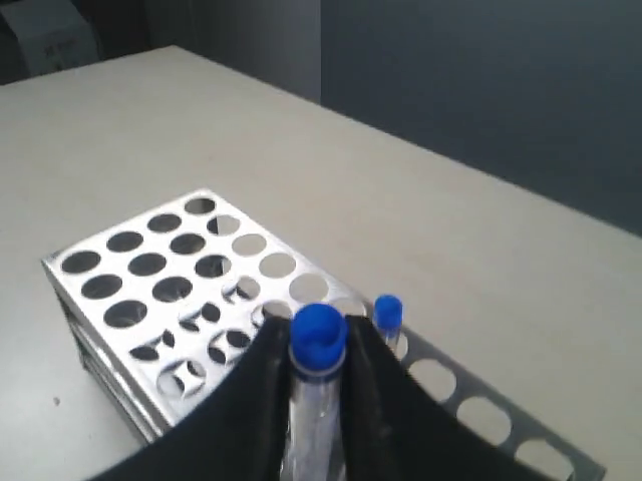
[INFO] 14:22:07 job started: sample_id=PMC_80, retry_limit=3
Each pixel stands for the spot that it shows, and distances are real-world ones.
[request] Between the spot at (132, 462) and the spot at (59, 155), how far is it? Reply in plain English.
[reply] About 0.574 m, straight-line.
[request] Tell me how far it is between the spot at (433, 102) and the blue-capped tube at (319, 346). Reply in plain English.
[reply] Straight line: 0.852 m.
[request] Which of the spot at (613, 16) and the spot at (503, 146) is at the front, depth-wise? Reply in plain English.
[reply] Closer: the spot at (613, 16)
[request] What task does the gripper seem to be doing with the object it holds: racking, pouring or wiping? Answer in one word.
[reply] Racking
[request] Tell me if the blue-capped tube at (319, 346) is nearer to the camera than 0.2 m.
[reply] yes
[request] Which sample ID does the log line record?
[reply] The log line records the sample ID PMC_80.
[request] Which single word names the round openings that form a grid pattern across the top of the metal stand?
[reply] Holes
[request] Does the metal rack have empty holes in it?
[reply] Yes, many of the holes in the metal rack are empty.
